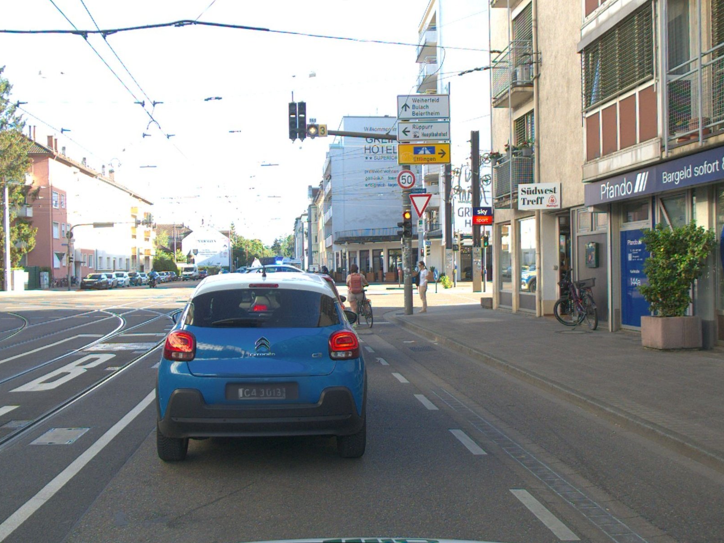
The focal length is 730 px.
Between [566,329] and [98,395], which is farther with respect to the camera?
[566,329]

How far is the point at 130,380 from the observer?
10067 mm

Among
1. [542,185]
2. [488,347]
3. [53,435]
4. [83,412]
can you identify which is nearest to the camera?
[53,435]

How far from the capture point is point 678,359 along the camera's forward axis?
10441 millimetres

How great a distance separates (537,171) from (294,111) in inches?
315

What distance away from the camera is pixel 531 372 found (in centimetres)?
1010

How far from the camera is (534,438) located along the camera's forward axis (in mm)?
6936

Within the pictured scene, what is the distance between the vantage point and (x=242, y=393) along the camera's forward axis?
17.9 feet

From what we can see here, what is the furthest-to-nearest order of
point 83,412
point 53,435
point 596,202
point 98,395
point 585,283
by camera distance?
1. point 585,283
2. point 596,202
3. point 98,395
4. point 83,412
5. point 53,435

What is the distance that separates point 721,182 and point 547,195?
6.30 m

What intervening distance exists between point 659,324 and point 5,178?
57955 mm

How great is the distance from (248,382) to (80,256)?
7716cm

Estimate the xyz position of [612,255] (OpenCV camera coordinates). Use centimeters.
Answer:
(507, -31, 1496)

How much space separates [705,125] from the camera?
34.9 feet

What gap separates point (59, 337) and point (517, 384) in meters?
11.3

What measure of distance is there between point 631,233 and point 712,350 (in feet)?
12.3

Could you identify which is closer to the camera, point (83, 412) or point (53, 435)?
point (53, 435)

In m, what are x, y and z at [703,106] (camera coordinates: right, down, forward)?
(5.45, -2.51, 11.78)

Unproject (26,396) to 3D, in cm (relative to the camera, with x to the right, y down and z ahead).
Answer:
(-411, 146, 885)

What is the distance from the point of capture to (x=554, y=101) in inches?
715

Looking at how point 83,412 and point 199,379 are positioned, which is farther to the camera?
point 83,412

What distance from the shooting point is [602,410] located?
7.81 metres

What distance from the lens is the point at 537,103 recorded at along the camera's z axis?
19128mm
